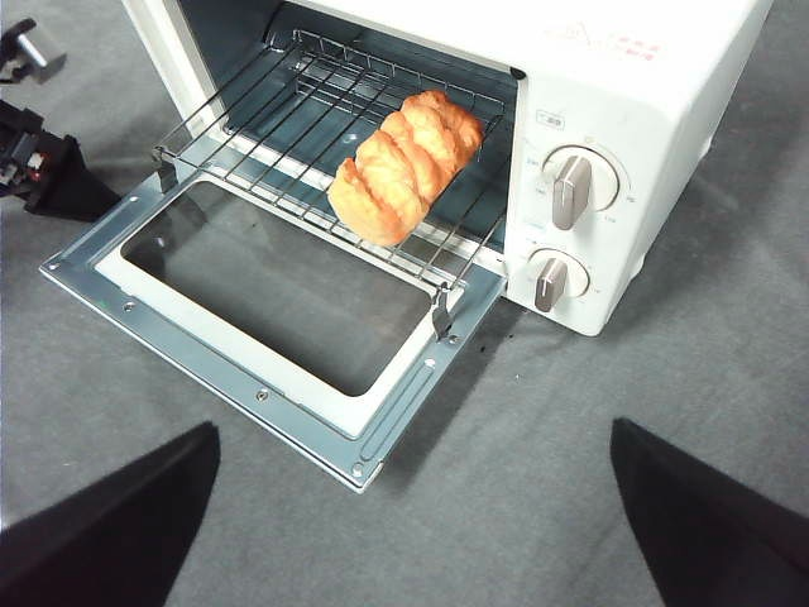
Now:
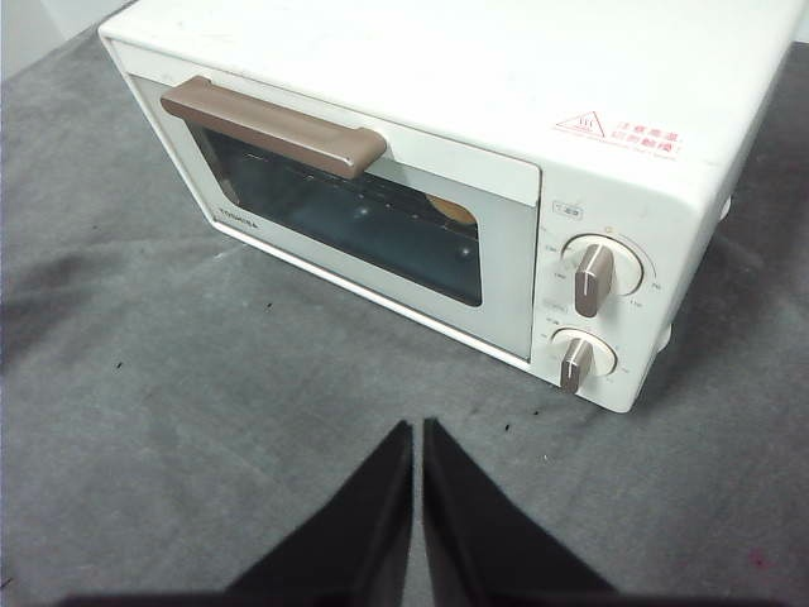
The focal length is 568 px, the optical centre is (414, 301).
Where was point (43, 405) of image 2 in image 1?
[27, 315]
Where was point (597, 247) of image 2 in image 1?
[576, 158]
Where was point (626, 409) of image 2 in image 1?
[596, 332]
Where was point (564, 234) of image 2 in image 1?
[546, 146]
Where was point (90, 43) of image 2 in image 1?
out of view
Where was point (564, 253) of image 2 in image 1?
[545, 166]
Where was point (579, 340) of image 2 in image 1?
[555, 260]
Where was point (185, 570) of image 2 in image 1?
hidden
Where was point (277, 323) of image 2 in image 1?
[262, 245]
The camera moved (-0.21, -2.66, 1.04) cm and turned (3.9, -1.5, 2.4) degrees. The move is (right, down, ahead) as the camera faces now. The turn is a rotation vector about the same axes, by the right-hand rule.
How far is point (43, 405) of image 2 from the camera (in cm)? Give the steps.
In image 1: (27, 315)
Lens distortion: small
With the camera's turn undone = (27, 315) rotated by (-3.9, 1.5, -2.4) degrees = (48, 369)
Disparity in y = 369 - 405 = -36 px
Pixels from centre = 369 - 301 = 68 px
Depth = (focal length × move down - pixels from centre × move ahead) / disparity = (568 × (-2.66) - 68 × 1.04) / (-36) = (-1510.88 - 70.72) / (-36) = -1581.6 / (-36) = 43.9 cm
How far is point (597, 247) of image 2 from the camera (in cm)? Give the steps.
In image 1: (576, 158)
Lens distortion: small
With the camera's turn undone = (576, 158) rotated by (-3.9, 1.5, -2.4) degrees = (584, 191)
Disparity in y = 191 - 247 = -56 px
Pixels from centre = 191 - 301 = -110 px
Depth = (focal length × move down - pixels from centre × move ahead) / disparity = (568 × (-2.66) - (-110) × 1.04) / (-56) = (-1510.88 - (-114.4)) / (-56) = -1396.48 / (-56) = 24.9 cm
